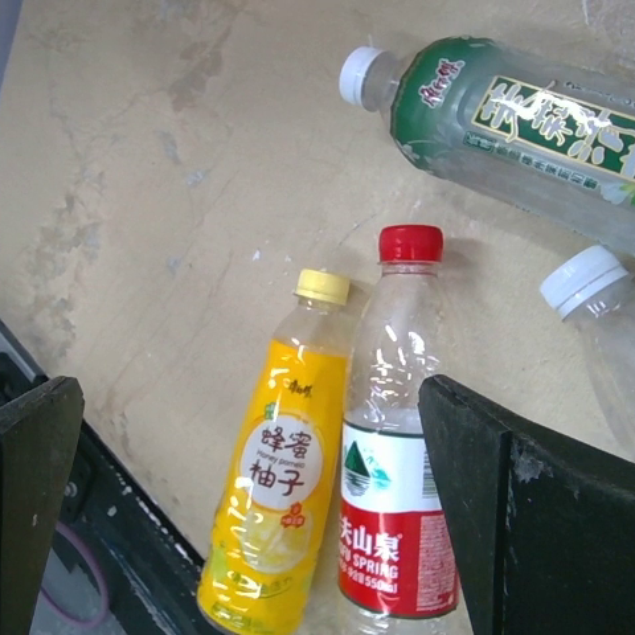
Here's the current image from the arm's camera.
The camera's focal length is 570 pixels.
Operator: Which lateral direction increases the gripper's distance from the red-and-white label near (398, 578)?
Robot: Left.
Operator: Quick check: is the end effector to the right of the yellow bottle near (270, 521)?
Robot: No.
